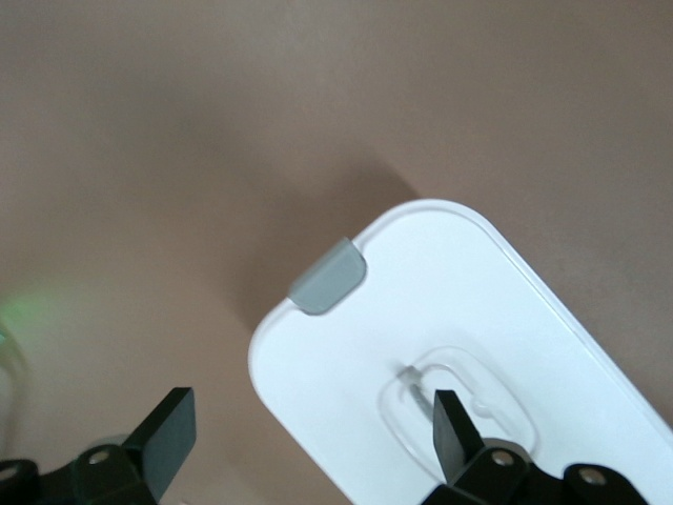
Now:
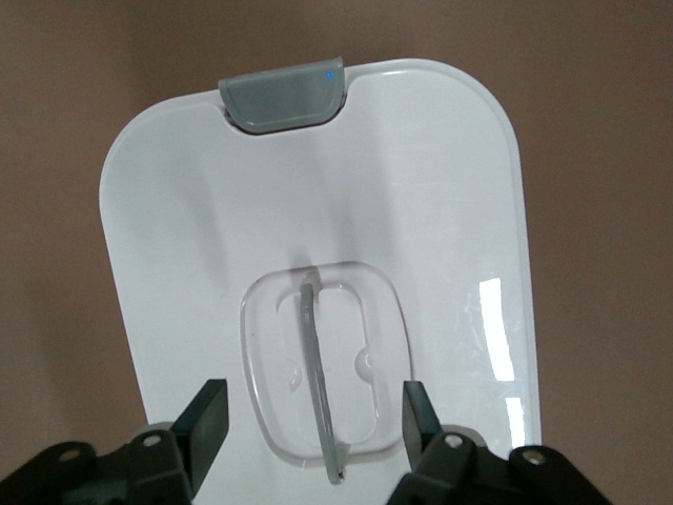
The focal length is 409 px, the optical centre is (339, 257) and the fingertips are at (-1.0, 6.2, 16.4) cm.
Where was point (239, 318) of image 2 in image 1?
[381, 420]
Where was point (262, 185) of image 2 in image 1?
[348, 338]
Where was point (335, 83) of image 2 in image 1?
[354, 258]
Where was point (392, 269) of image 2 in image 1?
[457, 340]
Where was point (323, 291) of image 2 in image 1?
[423, 378]
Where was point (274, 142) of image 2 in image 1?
[340, 311]
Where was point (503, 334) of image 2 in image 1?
[558, 341]
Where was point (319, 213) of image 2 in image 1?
[391, 334]
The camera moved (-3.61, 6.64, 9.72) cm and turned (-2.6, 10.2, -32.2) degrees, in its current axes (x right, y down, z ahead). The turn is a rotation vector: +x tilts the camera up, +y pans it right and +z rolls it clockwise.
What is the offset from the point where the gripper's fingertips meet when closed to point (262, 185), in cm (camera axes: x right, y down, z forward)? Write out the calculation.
In image 1: (348, 338)
Lens distortion: small
Without the rotation = (348, 338) rotated by (2.6, -10.2, 32.2) degrees = (238, 293)
Shift in y = 293 - 185 = 108 px
Pixels from centre = 293 - 257 = 36 px
Depth = (focal length * move down - pixels from centre * move ahead) / shift = (409 * 6.64 - 36 * 9.72) / 108 = (2715.76 - 349.92) / 108 = 2365.84 / 108 = 21.9 cm
Right of the camera = (x - centre x) * depth / focal length = (262 - 339) * 21.9 / 409 = -4.1 cm
Down from the camera = (y - centre y) * depth / focal length = (185 - 257) * 21.9 / 409 = -3.9 cm
From the fingertips = (right, down, depth) - fingertips = (-4.1, -3.9, 21.9) - (-1.0, 6.2, 16.4) = (-3.1, -10.1, 5.5) cm
Would closing now pinch that exact spot? no
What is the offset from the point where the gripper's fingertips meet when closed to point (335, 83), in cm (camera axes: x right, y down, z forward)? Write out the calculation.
In image 1: (354, 258)
Lens distortion: small
Without the rotation = (354, 258) rotated by (2.6, -10.2, 32.2) degrees = (287, 228)
Shift in y = 228 - 83 = 145 px
Pixels from centre = 228 - 257 = -29 px
Depth = (focal length * move down - pixels from centre * move ahead) / shift = (409 * 6.64 - (-29) * 9.72) / 145 = (2715.76 - (-281.88)) / 145 = 2997.64 / 145 = 20.7 cm
Right of the camera = (x - centre x) * depth / focal length = (335 - 339) * 20.7 / 409 = -0.2 cm
Down from the camera = (y - centre y) * depth / focal length = (83 - 257) * 20.7 / 409 = -8.8 cm
From the fingertips = (right, down, depth) - fingertips = (-0.2, -8.8, 20.7) - (-1.0, 6.2, 16.4) = (0.8, -15.0, 4.3) cm
Would closing now pinch that exact spot? no
